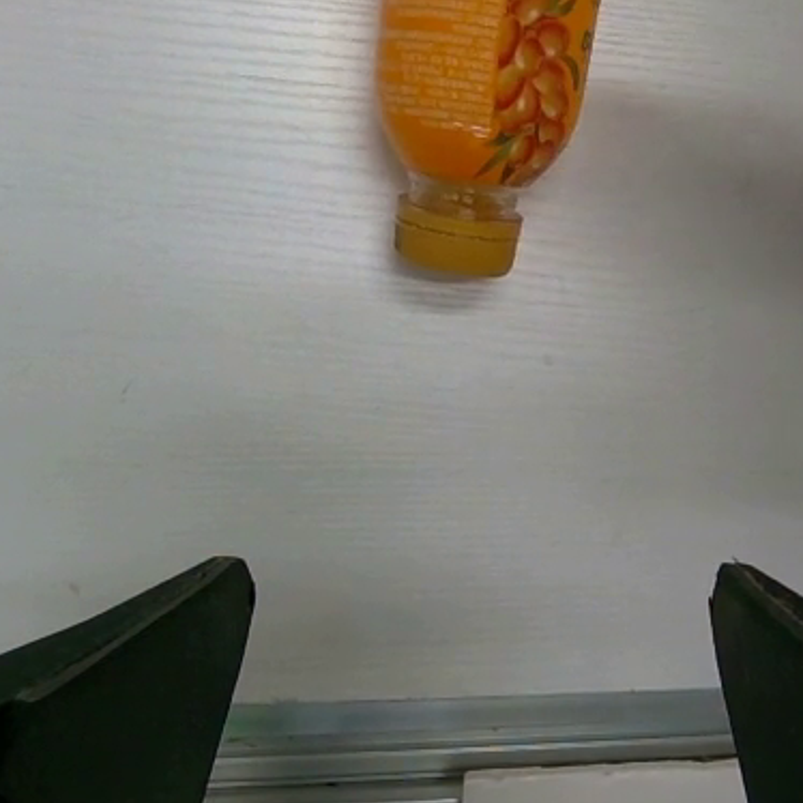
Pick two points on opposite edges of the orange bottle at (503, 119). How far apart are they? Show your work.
Actual size ≈ 5.7 cm
Opposite edges: (383, 119), (576, 119)
Apparent size = 576 - 383 = 193 px
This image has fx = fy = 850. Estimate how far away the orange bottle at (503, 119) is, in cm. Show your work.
Distance = focal length * actual size / apparent size = 850 * 5.7 / 193 = 25.1 cm
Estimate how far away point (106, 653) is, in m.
0.099
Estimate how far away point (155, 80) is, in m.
0.265
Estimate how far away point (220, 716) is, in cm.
13.7
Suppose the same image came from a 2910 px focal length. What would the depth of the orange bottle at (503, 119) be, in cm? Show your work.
Distance = focal length * actual size / apparent size = 2910 * 5.7 / 193 = 85.9 cm
